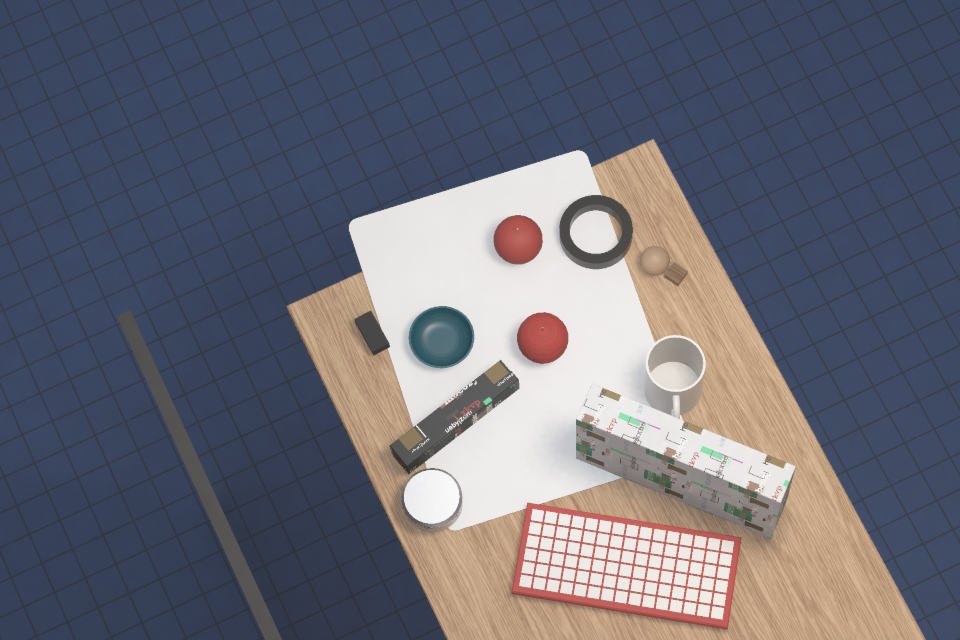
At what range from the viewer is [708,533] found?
3.80 m

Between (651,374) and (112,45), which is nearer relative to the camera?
(651,374)

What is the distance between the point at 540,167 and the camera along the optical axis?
4.00m

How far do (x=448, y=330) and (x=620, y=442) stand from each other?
361 mm

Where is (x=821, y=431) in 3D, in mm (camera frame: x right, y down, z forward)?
(574, 187, 4614)

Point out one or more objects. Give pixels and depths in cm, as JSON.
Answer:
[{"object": "can", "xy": [432, 500], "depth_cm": 380.4}]

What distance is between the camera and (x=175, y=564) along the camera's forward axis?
15.005ft

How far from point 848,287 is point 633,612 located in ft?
3.67

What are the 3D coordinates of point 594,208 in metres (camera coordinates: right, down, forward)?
(0.166, -0.161, 3.969)

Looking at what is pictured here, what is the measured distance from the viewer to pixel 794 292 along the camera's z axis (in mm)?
4698

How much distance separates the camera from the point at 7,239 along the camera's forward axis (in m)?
4.78

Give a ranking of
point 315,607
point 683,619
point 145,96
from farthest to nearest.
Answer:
point 145,96 → point 315,607 → point 683,619

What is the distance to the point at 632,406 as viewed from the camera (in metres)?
3.68

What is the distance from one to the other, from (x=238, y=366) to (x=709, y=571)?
1.19m

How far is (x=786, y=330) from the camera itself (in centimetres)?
467.5

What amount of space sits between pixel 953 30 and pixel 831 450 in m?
0.81

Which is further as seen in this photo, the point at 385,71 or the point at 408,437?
the point at 385,71

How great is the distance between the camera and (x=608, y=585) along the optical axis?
12.385 feet
